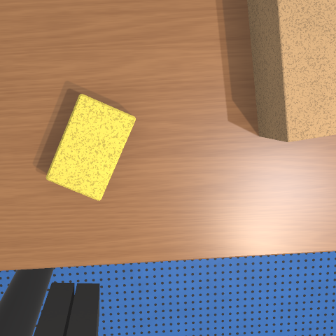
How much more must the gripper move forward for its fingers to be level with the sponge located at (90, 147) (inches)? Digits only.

11.3

